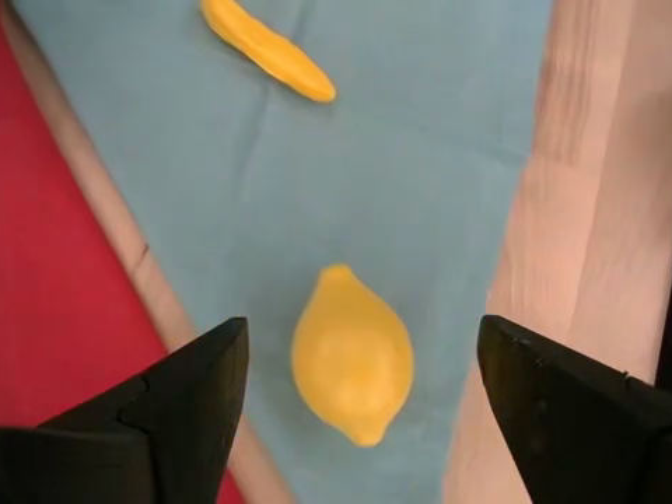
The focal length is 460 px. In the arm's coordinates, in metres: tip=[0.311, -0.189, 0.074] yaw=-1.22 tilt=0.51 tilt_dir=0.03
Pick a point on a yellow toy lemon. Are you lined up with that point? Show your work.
Yellow toy lemon: at (352, 350)
Spot straight below the gripper: (317, 331)
Gap right in the image: about 0.011 m
Gap up in the image: about -0.006 m
Image right, in the arm's axes = (cos(yaw), sin(yaw)) = (cos(-1.22), sin(-1.22)) = (0.344, -0.939)
Image up, in the arm's axes = (-sin(yaw), cos(yaw)) = (0.939, 0.344)
Move = gap right * image right + gap up * image up = 0.011 * (0.344, -0.939) + (-0.006) * (0.939, 0.344) = (-0.002, -0.012) m
New position = tip + move = (0.311, -0.189) + (-0.002, -0.012) = (0.309, -0.201) m
Length of the move = sqrt((-0.002)^2 + (-0.012)^2) = 0.012 m
Lined up (within 0.02 m)? 0.012 < 0.02, so yes
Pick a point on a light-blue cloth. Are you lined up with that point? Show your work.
Light-blue cloth: at (276, 184)
Spot straight below the gripper: (317, 331)
Gap right in the image: about -0.013 m
Gap up in the image: about 0.059 m
Image right, in the arm's axes = (cos(yaw), sin(yaw)) = (cos(-1.22), sin(-1.22)) = (0.344, -0.939)
Image up, in the arm's axes = (-sin(yaw), cos(yaw)) = (0.939, 0.344)
Move = gap right * image right + gap up * image up = -0.013 * (0.344, -0.939) + 0.059 * (0.939, 0.344) = (0.051, 0.033) m
New position = tip + move = (0.311, -0.189) + (0.051, 0.033) = (0.362, -0.156) m
Length of the move = sqrt(0.051^2 + 0.033^2) = 0.061 m
Lined up (within 0.02 m)? 0.061 >= 0.02, so no
